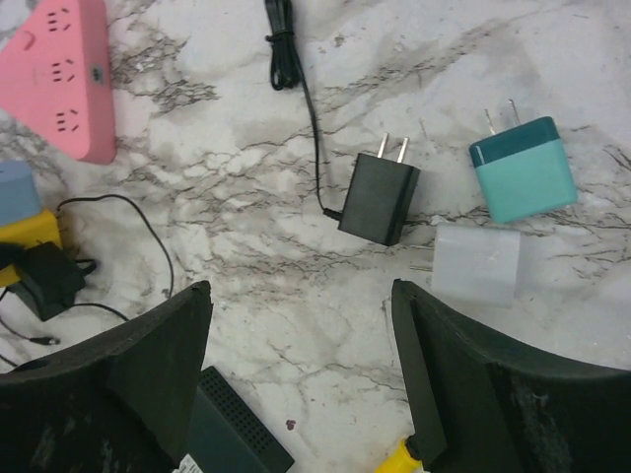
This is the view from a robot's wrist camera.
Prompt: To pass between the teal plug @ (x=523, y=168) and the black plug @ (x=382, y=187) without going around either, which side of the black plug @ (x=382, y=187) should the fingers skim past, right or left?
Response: Right

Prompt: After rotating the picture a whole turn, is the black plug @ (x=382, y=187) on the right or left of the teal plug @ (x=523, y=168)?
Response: Left

